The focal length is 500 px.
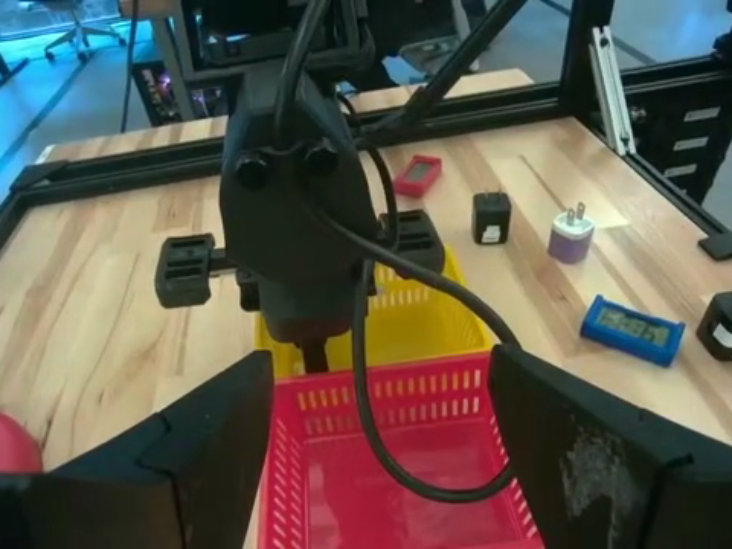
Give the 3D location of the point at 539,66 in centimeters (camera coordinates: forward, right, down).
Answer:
(272.2, 93.6, -112.8)

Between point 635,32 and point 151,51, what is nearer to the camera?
point 151,51

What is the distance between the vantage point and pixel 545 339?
0.387 metres

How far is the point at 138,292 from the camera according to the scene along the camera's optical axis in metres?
0.473

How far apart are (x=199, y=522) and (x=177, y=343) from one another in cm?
38.3

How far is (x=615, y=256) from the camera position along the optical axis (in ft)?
1.476

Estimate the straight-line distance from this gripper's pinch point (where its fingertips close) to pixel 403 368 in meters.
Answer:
0.201

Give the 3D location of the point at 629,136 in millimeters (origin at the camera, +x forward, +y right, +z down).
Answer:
(581, 302, -159)

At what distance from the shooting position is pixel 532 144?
61.3 cm

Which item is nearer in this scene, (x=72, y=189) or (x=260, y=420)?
(x=260, y=420)

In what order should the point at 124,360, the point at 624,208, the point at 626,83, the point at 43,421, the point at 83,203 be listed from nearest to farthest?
the point at 43,421, the point at 124,360, the point at 624,208, the point at 83,203, the point at 626,83

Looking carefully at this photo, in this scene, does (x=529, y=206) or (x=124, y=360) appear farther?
(x=529, y=206)

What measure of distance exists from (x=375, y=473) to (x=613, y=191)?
390 millimetres

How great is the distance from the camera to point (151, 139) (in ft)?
2.362

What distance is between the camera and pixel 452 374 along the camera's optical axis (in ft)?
1.023

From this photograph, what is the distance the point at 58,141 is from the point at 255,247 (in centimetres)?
325.0

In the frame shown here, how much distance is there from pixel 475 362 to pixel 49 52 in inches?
199.32

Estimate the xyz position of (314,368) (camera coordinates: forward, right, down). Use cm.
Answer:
(31.9, -3.3, 6.1)

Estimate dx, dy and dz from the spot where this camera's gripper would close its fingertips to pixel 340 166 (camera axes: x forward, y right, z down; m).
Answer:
(0.075, -0.014, -0.060)

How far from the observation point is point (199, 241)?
31.7 centimetres

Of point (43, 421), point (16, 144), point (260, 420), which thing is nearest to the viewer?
point (260, 420)

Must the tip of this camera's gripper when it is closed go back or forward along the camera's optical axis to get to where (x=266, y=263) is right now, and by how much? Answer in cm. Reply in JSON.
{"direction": "forward", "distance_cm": 9.4}

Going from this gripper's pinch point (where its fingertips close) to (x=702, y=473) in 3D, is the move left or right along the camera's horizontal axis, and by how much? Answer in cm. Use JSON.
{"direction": "right", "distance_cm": 3.3}

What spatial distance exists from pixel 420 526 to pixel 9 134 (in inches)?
144.05

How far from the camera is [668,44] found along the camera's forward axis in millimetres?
2759

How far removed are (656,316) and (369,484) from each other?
0.259 m

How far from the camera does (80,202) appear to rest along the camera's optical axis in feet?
2.021
